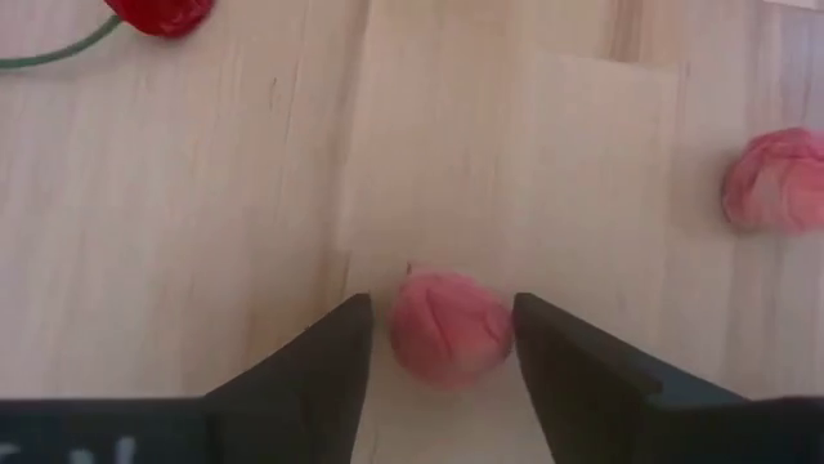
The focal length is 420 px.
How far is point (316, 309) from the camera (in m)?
0.11
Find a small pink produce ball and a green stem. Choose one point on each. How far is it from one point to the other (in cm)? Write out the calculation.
Small pink produce ball: at (449, 326), depth ≈ 9.9 cm
Green stem: at (80, 47), depth ≈ 11.2 cm
Offset across the image ≈ 12.2 cm
Depth offset = 11.2 − 9.9 = 1.3 cm
Total distance = √(offset across the image² + depth offset²) = √(12.2² + 1.3²) = 12.3 cm
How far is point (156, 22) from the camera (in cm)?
10.5
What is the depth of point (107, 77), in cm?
11.2
